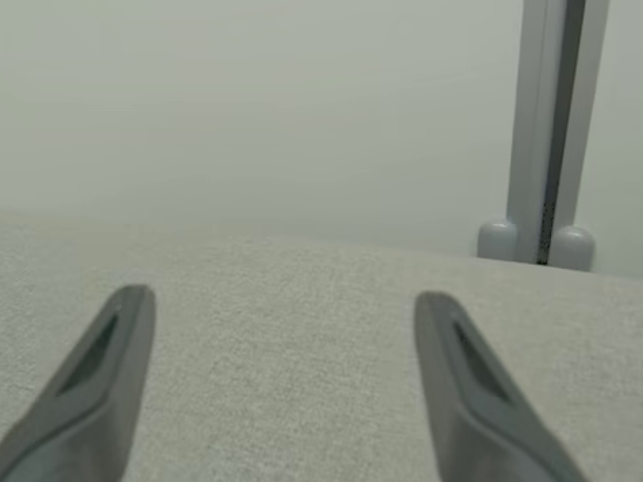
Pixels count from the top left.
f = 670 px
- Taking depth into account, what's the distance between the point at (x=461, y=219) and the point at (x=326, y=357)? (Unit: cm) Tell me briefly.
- Estimated: 41.0 centimetres.
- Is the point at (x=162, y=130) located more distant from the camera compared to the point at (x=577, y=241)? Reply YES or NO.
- YES
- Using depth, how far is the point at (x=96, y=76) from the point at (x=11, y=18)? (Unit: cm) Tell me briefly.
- Somewhere around 12.4 centimetres.
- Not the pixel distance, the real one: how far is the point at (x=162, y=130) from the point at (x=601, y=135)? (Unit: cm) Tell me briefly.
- Somewhere around 47.0 centimetres.
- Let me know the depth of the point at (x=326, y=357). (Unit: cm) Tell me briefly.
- It's about 31.0 centimetres away.
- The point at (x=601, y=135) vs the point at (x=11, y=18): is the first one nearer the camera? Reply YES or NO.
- YES
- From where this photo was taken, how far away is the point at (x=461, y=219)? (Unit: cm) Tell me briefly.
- Approximately 68.7 centimetres.
